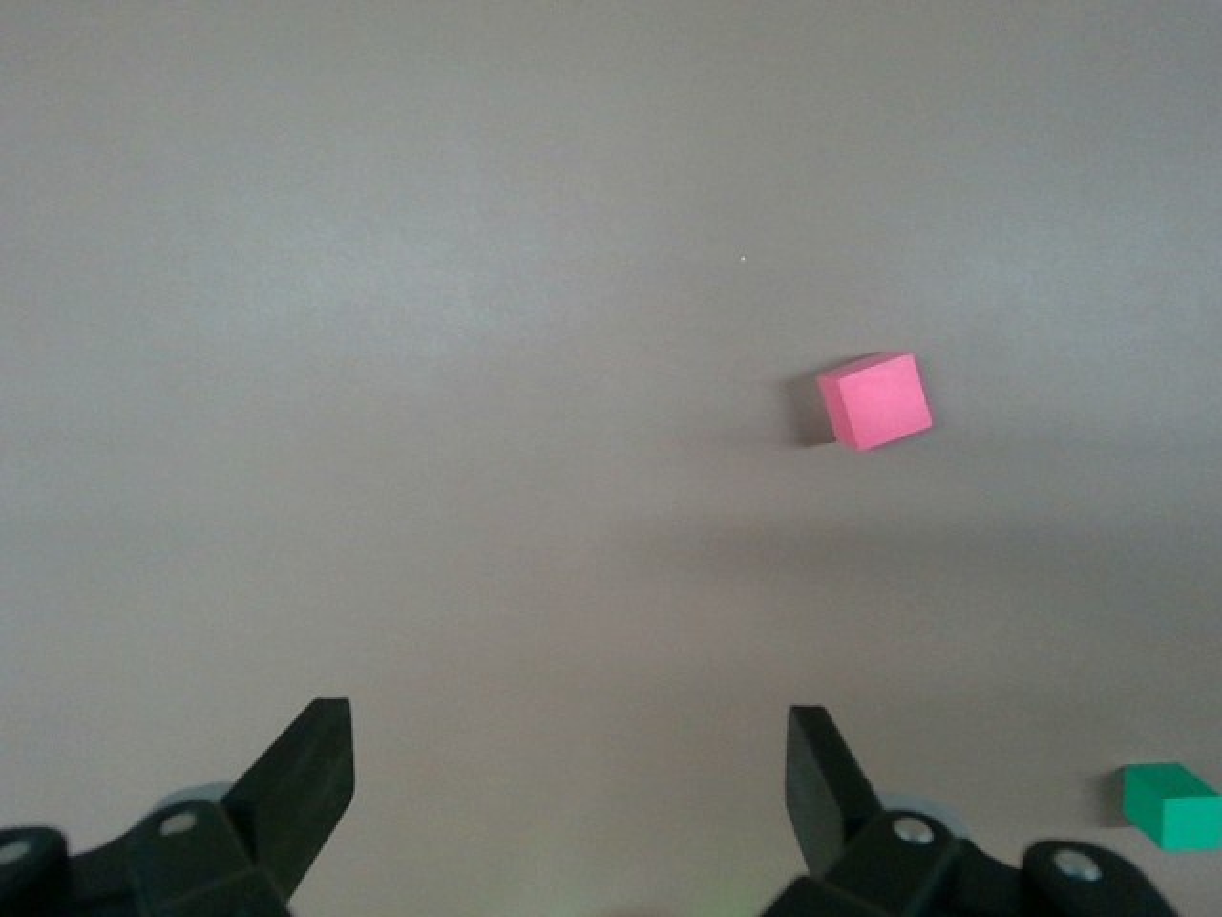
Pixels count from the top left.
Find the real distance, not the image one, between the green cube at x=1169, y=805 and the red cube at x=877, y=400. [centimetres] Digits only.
43.9

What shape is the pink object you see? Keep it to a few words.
A cube.

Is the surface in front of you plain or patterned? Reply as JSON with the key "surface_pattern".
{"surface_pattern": "plain"}

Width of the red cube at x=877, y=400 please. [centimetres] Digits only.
6.9

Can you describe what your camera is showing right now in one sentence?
A pink cube and a green block sit on a plain greyish surface, with the two black fingers of my gripper reaching in from the bottom of the view.

